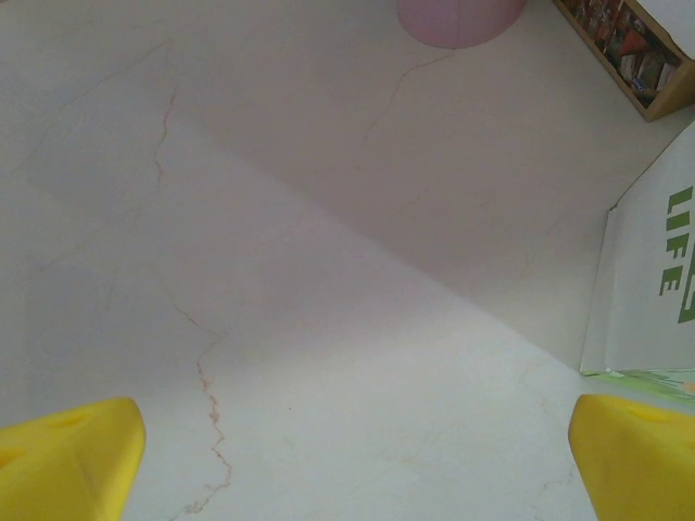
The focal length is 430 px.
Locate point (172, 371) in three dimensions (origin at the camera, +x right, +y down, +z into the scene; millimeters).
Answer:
(-127, 81, 308)

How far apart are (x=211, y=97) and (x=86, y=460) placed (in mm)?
358

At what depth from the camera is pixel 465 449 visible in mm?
253

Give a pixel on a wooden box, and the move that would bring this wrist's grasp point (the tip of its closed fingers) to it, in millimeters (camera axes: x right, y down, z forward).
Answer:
(630,60), offset (185, -167, 185)

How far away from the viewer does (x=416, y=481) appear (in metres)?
0.254

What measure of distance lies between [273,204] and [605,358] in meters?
0.240

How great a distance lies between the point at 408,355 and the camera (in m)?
0.276

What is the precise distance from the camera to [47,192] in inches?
15.14

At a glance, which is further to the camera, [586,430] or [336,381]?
[336,381]

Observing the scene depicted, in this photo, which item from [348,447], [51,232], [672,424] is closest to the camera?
[672,424]

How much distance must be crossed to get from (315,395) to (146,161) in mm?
251

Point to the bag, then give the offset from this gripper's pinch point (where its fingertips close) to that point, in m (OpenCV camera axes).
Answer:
(652, 283), offset (0.129, -0.025, 0.088)

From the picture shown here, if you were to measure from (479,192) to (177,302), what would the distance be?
23.7 centimetres

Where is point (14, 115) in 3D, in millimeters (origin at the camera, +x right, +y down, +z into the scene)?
(-334, -145, 424)

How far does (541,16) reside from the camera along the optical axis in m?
0.330

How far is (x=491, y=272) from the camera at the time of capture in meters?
0.281

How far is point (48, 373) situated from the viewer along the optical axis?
1.079ft

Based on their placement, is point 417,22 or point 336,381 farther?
point 417,22

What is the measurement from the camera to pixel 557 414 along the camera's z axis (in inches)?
9.80
